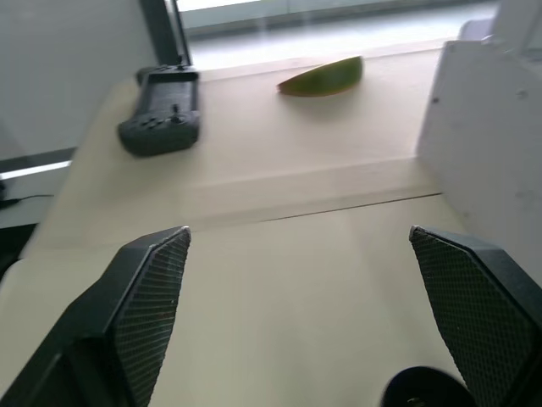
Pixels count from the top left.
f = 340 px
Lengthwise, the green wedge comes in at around 12.2 cm.
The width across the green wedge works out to 3.9 cm.
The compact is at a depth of 16.9 cm.
